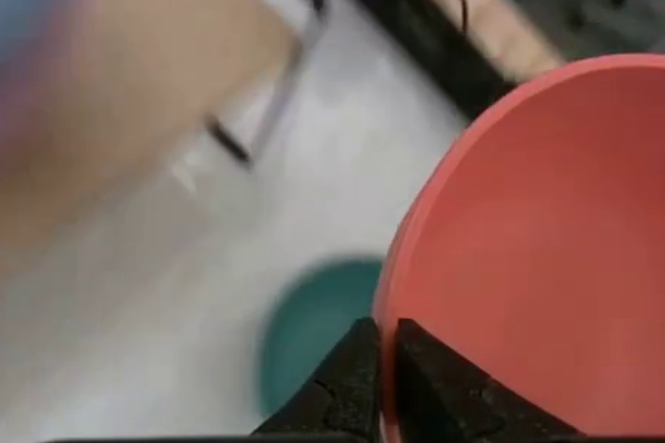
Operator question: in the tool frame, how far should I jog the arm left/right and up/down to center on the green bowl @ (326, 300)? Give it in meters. left: 0.023 metres and down: 0.108 metres
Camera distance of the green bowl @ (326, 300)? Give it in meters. approximately 0.388 metres
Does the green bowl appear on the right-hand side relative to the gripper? no
